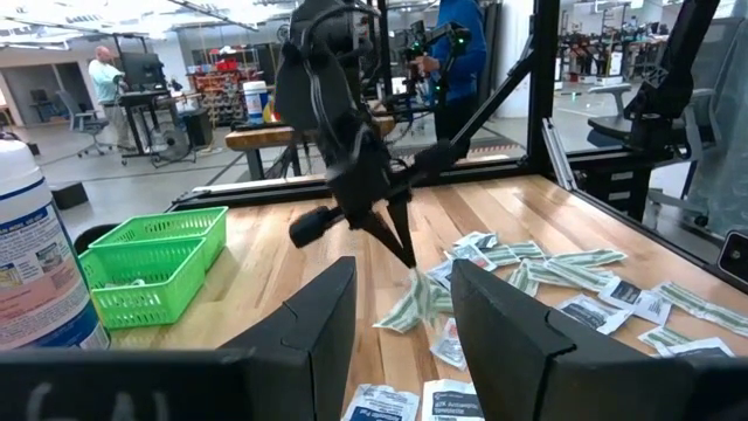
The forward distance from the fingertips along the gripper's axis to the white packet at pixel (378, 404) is 5.0in.
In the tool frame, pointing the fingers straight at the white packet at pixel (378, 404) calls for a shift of 0.4in left and 7.2in down.
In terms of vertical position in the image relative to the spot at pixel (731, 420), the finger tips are further up.
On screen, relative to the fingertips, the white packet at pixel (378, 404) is lower.
